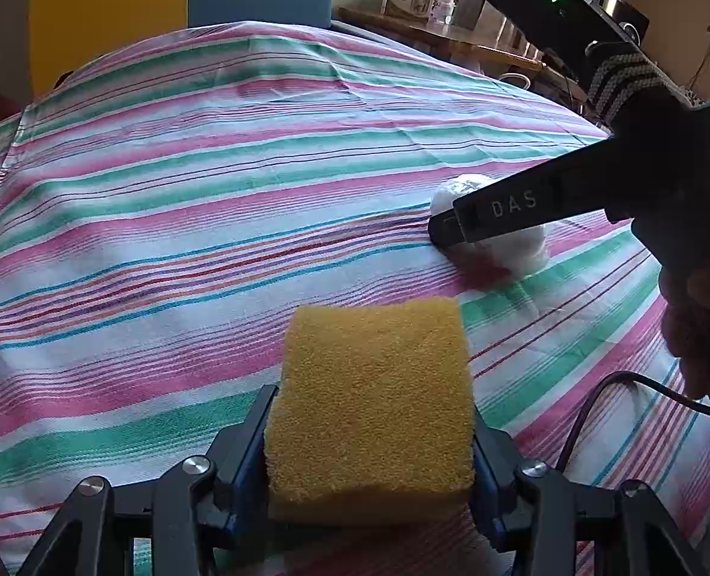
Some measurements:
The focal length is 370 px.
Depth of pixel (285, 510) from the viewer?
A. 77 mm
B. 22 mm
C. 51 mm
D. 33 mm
A
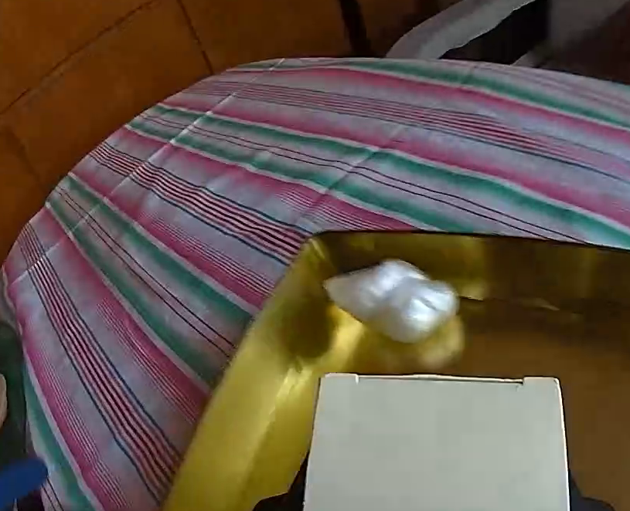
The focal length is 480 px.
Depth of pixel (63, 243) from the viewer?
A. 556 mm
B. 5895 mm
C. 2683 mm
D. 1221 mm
A
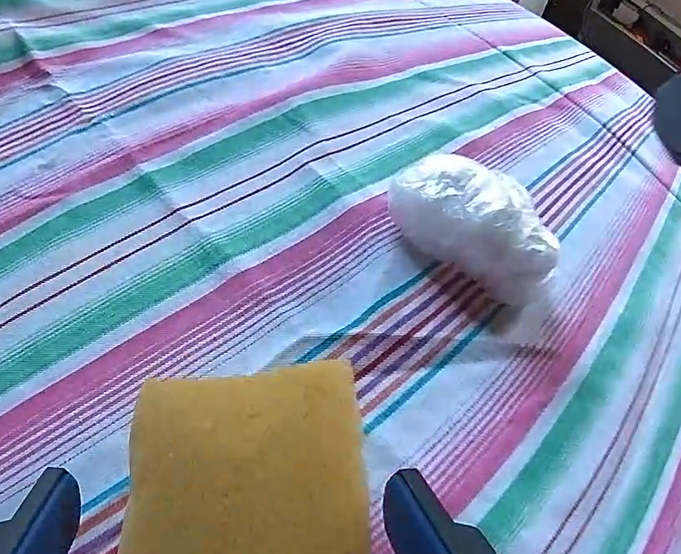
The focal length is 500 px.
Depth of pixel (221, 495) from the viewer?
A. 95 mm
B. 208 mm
A
